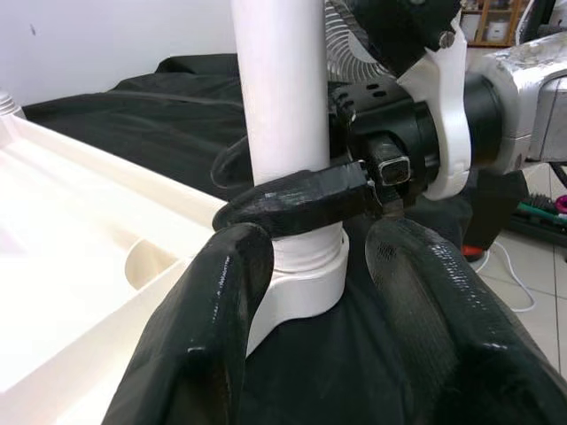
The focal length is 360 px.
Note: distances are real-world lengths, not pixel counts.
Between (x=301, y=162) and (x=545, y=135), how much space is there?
109mm

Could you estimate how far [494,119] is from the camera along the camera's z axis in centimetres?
15.9

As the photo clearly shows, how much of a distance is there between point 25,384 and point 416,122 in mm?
190

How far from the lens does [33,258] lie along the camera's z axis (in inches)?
9.78

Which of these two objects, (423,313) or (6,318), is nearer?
(423,313)

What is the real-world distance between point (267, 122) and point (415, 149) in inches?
2.56

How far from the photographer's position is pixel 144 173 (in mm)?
262

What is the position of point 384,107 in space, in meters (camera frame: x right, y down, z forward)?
(0.042, -0.043, 0.154)

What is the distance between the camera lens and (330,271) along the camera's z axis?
0.636 feet

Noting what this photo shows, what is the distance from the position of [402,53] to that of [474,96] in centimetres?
4.6

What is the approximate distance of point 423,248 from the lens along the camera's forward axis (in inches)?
2.92

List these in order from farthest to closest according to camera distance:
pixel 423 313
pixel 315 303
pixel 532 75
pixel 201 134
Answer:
pixel 201 134 → pixel 315 303 → pixel 532 75 → pixel 423 313

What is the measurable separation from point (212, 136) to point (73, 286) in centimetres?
23.8

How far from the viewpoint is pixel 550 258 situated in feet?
3.277

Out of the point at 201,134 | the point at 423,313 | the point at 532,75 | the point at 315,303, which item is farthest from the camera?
the point at 201,134

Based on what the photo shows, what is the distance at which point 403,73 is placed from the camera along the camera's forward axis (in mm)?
148

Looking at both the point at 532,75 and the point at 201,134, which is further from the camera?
the point at 201,134

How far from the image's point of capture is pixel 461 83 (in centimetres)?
14.4

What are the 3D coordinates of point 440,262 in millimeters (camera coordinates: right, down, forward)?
(29, 10, 69)

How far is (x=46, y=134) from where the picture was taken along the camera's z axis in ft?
1.203

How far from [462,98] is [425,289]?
0.367 feet

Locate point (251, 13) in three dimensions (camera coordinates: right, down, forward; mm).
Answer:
(-15, -80, 146)
